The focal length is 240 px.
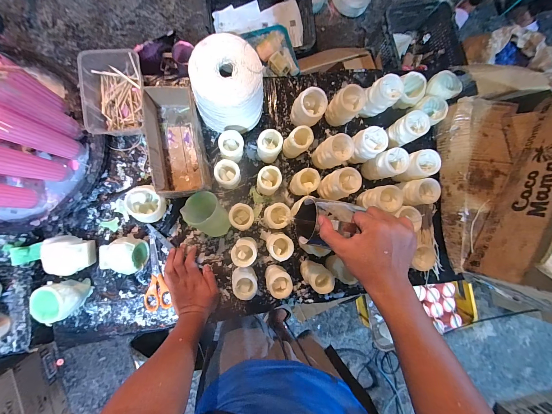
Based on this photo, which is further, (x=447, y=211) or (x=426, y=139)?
(x=426, y=139)

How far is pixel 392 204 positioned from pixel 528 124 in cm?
38.1

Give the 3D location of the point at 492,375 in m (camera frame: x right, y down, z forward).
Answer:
(1.252, 0.976, 1.395)

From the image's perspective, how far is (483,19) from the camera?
1.50 m

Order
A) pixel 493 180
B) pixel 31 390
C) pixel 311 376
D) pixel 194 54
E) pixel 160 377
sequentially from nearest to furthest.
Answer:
pixel 160 377 → pixel 194 54 → pixel 311 376 → pixel 493 180 → pixel 31 390

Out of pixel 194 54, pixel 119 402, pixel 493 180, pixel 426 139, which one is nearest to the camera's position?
pixel 119 402

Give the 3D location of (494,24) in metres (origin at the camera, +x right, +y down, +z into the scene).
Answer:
(1.460, -1.218, 1.611)

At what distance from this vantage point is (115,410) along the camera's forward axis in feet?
0.90

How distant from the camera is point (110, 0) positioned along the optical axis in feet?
4.07

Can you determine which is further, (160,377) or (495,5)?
(495,5)

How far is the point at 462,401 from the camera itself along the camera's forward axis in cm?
28.1

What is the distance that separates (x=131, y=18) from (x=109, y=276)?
139.6 cm

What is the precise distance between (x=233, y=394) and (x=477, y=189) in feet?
2.25

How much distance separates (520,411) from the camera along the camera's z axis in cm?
131.2

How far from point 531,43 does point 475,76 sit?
895mm

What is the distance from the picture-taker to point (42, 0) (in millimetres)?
1185

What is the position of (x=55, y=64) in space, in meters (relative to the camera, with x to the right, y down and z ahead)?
(-0.474, -0.306, 0.519)

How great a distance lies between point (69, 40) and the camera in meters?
1.19

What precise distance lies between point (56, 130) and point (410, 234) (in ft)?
2.07

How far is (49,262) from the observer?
1.558 feet

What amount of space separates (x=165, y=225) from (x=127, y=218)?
3.31 inches

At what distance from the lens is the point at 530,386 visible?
4.601 ft

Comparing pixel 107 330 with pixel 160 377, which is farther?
pixel 107 330
